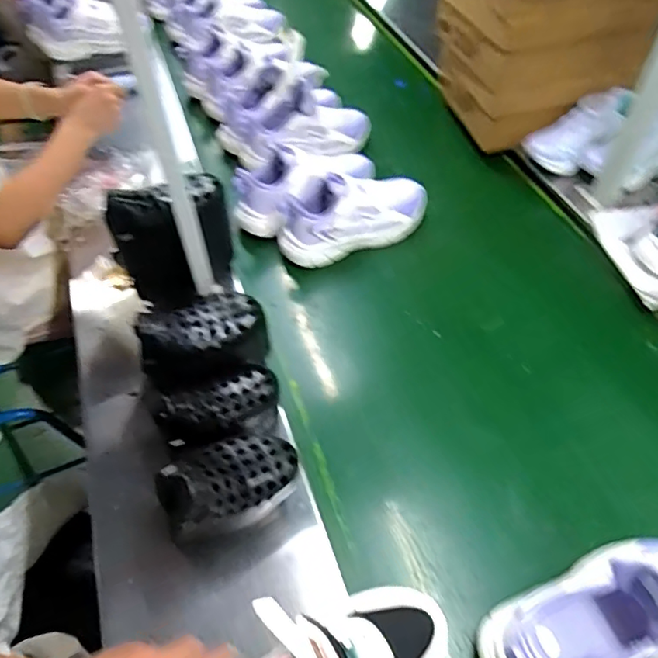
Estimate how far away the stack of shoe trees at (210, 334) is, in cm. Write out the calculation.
Edges: (141, 354), (265, 321)
Real span parallel to the image plane ~ 14.8 cm
Apparent span = sqrt((265 - 141)**2 + (354 - 321)**2) = 128 px
Focal length ~ 540 px
Distance = focal length * real span / apparent span = 540 * 14.8 / 128 = 62.4 cm
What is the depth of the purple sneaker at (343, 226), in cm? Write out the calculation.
Edges: (276, 238), (425, 189)
Real span parallel to the image plane ~ 24.8 cm
Apparent span = sqrt((425 - 276)**2 + (238 - 189)**2) = 157 px
Distance = focal length * real span / apparent span = 540 * 24.8 / 157 = 85.3 cm
